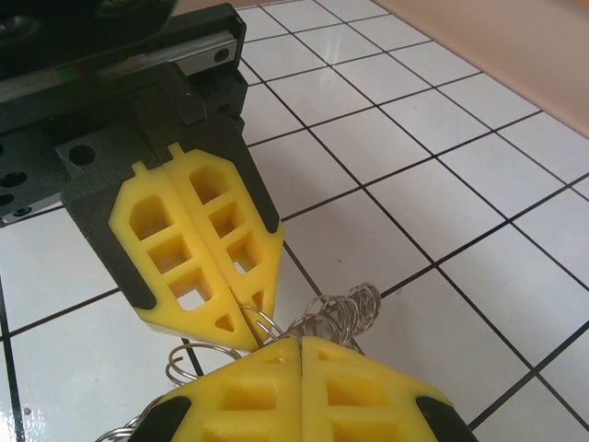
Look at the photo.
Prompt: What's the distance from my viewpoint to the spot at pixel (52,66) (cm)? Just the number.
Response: 8.6

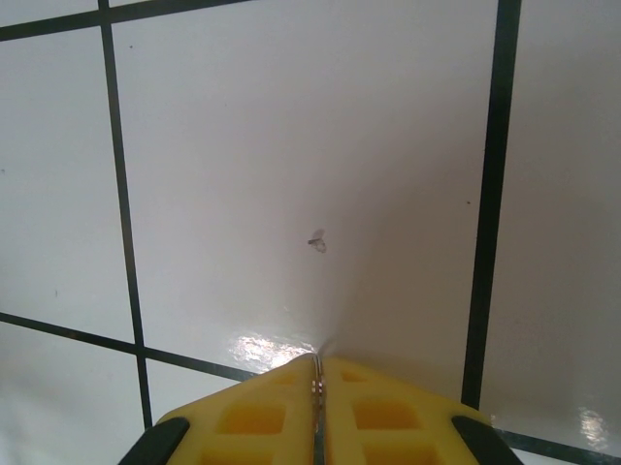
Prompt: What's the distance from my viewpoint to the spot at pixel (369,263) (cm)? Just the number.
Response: 9.0

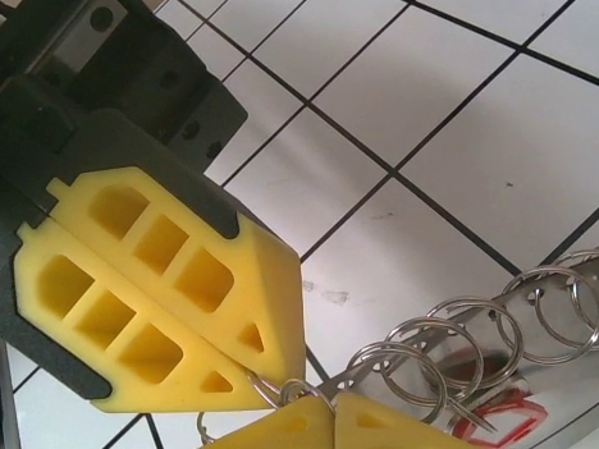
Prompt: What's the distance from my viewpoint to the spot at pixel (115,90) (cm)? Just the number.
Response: 13.8

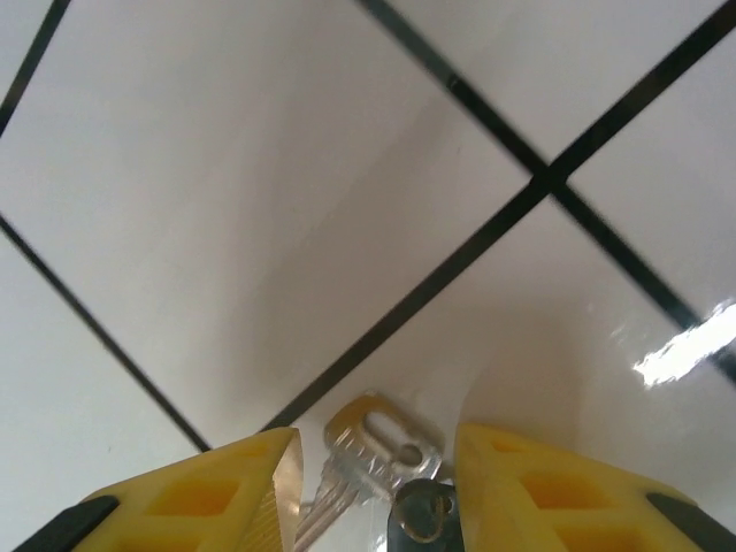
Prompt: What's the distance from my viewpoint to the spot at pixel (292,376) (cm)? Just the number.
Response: 10.2

